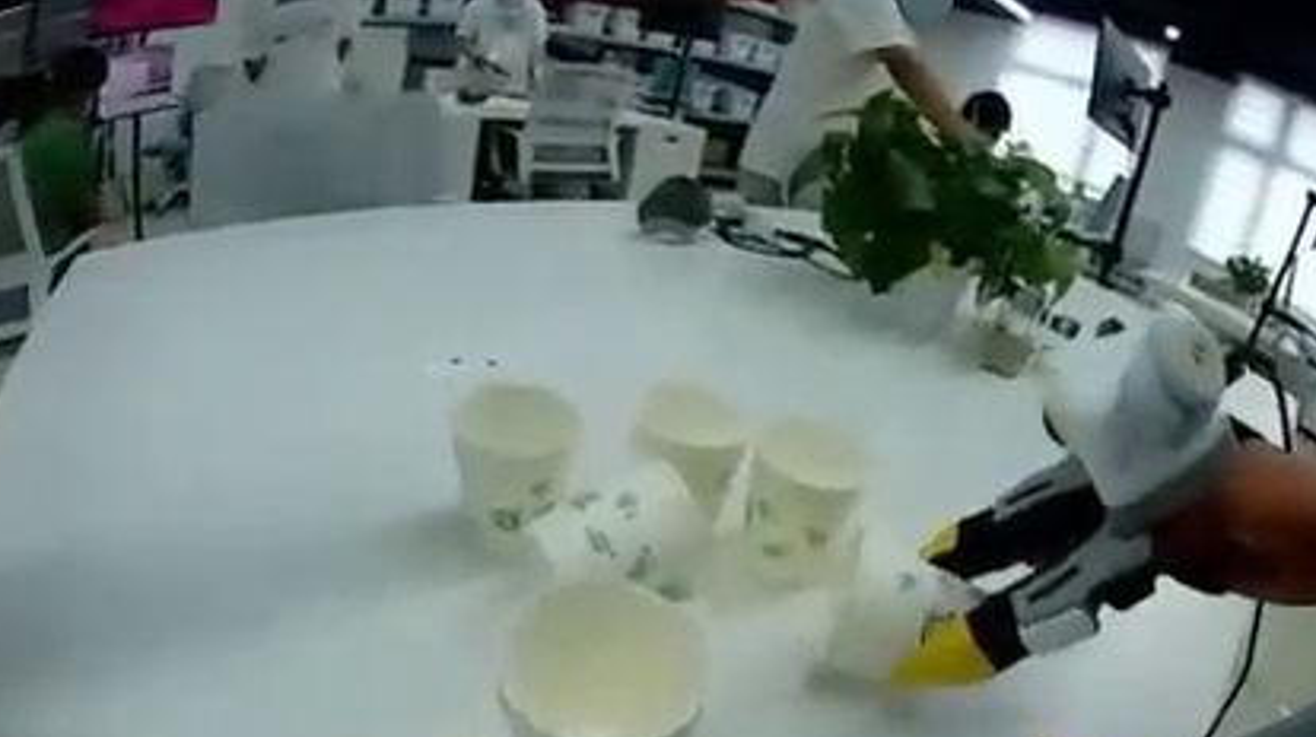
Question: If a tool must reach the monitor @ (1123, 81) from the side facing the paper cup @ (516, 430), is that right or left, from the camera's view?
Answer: Left.

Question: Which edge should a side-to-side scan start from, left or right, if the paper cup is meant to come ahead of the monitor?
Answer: Left.

